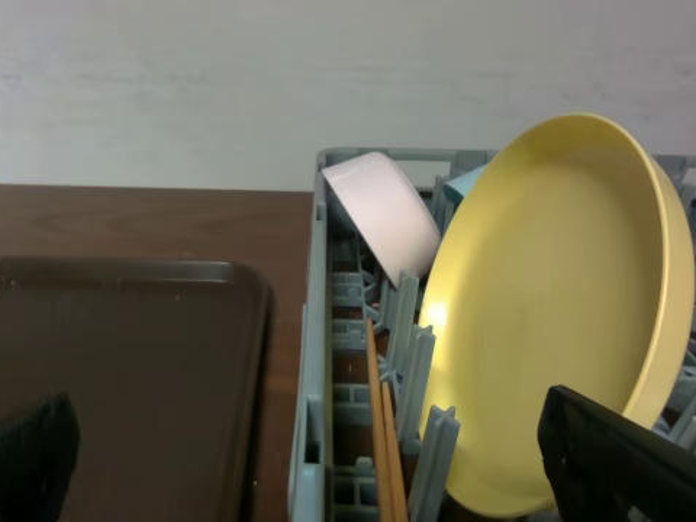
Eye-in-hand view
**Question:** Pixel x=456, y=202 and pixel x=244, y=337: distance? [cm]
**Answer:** I'd say 19 cm.

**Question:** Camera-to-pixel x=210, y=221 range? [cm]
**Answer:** Around 52 cm.

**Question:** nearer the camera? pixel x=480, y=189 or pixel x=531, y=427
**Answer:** Pretty sure it's pixel x=531, y=427.

